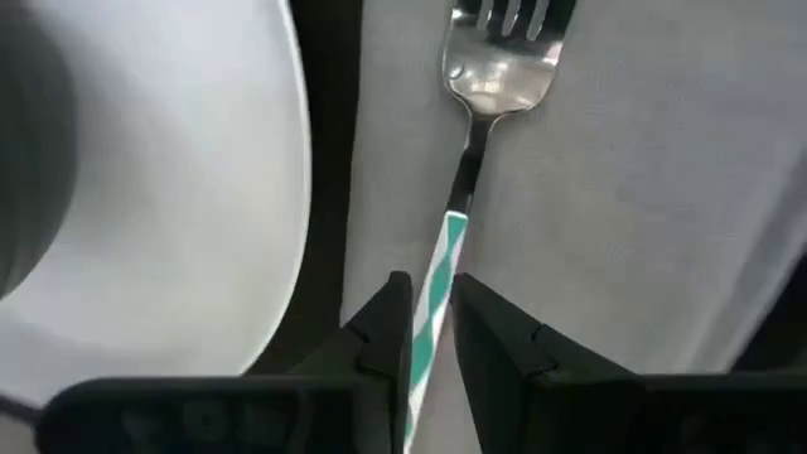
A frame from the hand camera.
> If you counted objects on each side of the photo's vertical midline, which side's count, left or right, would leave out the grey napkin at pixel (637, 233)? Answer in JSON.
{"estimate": "left"}
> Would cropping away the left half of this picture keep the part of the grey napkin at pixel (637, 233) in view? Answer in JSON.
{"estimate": "yes"}
